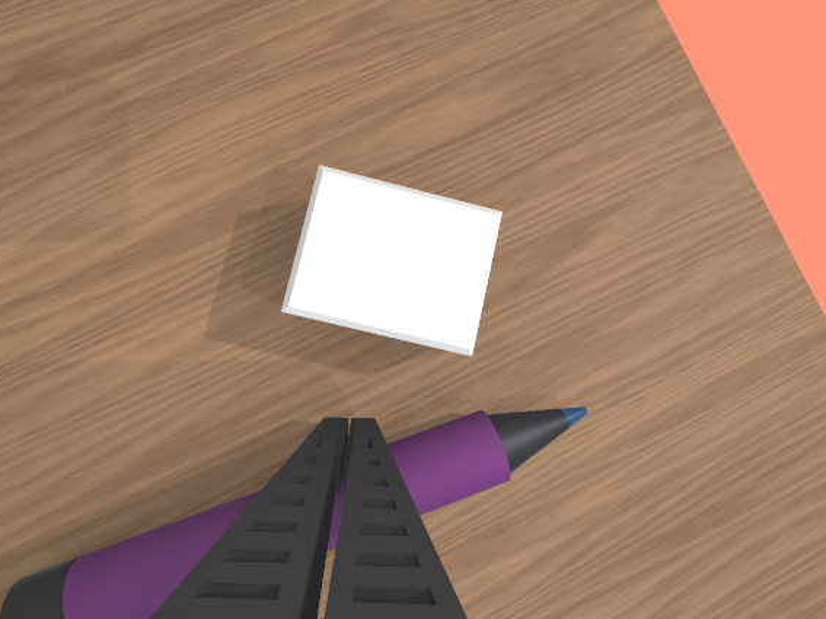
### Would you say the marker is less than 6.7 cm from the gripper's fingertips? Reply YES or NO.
YES

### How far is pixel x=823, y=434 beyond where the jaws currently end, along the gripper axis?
2 cm

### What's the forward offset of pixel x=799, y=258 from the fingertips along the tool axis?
4 cm

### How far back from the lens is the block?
10 cm

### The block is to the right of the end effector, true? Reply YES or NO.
YES

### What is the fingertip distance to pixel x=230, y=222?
6 cm

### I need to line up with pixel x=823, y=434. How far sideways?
right 13 cm

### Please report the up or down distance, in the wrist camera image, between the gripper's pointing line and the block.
up 4 cm

